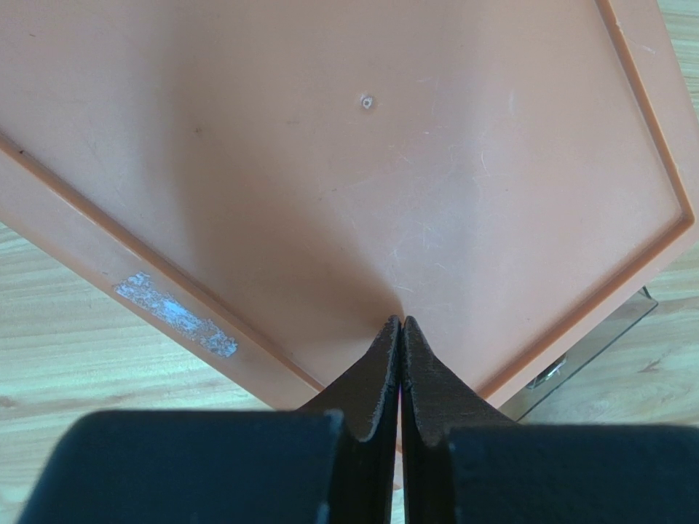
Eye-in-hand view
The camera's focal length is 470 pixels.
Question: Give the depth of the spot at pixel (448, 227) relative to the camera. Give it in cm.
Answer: 13.6 cm

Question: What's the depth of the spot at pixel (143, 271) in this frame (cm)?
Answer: 11.4 cm

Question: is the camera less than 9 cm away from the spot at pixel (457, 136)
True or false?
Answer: false

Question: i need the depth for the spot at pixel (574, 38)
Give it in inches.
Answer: 4.8 in

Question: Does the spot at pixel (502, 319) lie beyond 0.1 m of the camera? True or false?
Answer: true

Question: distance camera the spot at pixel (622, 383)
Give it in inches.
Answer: 15.7 in

